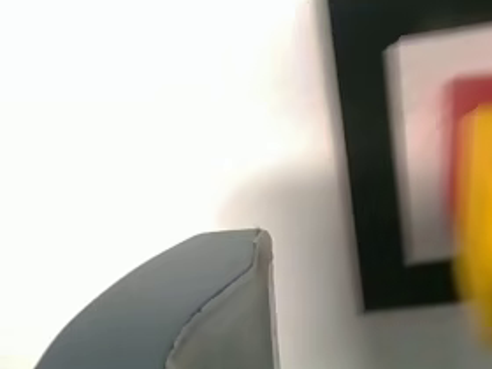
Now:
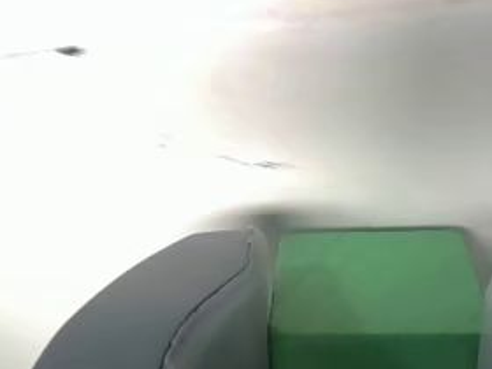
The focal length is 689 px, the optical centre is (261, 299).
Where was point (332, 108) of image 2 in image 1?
[365, 368]
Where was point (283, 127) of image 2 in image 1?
out of view
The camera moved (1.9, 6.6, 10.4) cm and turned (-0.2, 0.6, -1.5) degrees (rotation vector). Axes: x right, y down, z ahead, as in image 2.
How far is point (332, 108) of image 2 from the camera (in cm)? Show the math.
In image 1: (365, 368)
Lens distortion: small
Corrected for the turn = (365, 368) rotated by (0.2, -0.6, 1.5) degrees = (356, 368)
Parallax in y = 368 - 108 = 260 px
Pixels from centre = 368 - 299 = 69 px
Depth = (focal length · move down - pixels from centre · move ahead) / parallax = (689 · 6.6 - 69 · 10.4) / 260 = (4547.4 - 717.6) / 260 = 3829.8 / 260 = 14.7 cm
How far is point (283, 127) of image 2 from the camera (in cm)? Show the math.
In image 1: out of view, so can't triangulate
Depth by eye ≈ 15.0 cm
